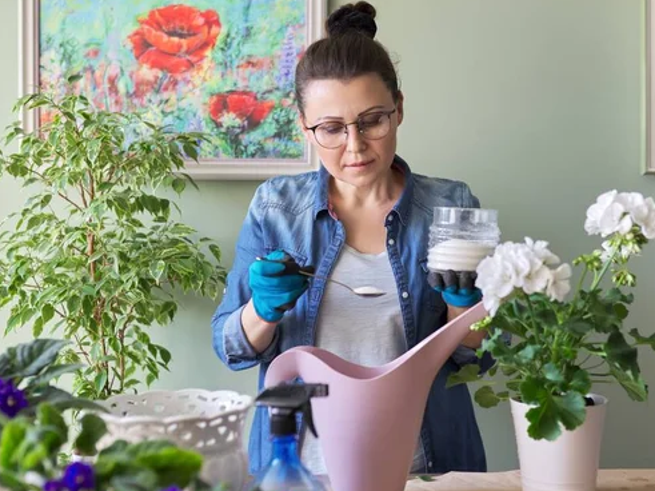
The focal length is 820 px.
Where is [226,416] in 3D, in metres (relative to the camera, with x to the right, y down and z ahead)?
(-0.10, 0.17, 0.84)

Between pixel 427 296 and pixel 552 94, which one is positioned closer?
pixel 427 296

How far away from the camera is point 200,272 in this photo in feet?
5.73

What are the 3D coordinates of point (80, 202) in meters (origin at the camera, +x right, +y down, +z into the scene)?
(-0.60, -0.11, 2.03)

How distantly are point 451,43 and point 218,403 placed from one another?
1.28 metres

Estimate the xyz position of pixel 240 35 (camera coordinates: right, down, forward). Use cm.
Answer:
(-21, -50, 197)

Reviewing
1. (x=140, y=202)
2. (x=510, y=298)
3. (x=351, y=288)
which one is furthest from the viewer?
(x=140, y=202)

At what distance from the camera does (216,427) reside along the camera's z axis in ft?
2.71

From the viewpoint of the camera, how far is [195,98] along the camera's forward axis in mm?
1986

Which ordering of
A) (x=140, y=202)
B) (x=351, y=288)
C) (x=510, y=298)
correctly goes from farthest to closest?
(x=140, y=202)
(x=351, y=288)
(x=510, y=298)

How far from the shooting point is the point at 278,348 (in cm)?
158

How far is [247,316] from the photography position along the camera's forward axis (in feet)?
4.75

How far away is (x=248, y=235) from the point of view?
1.63 metres

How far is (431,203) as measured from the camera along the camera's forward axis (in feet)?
5.42

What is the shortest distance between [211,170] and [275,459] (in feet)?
4.06

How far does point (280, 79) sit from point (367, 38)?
1.52 ft

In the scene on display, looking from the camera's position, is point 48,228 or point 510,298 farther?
point 48,228

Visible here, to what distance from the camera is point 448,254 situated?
1.24 m

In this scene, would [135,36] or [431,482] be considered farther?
[135,36]

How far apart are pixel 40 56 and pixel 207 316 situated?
0.74 m

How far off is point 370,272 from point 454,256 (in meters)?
0.36

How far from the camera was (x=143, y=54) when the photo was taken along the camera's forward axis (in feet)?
6.53

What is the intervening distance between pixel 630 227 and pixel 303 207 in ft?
2.54
